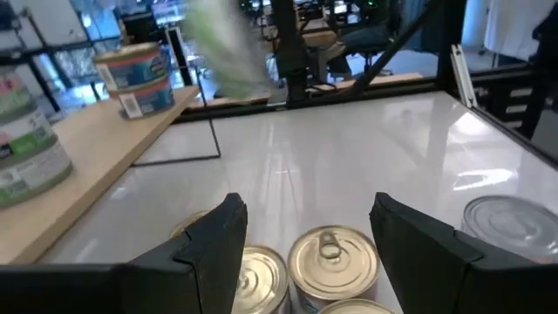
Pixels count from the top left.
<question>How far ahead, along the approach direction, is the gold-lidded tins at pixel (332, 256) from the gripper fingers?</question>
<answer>12.7 cm.</answer>
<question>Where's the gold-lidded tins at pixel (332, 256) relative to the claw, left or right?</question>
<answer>Right.</answer>
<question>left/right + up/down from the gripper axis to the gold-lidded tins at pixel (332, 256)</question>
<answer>Right: 3.8 cm and down: 12.5 cm.</answer>
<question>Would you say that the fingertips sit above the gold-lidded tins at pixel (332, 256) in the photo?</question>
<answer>Yes.</answer>
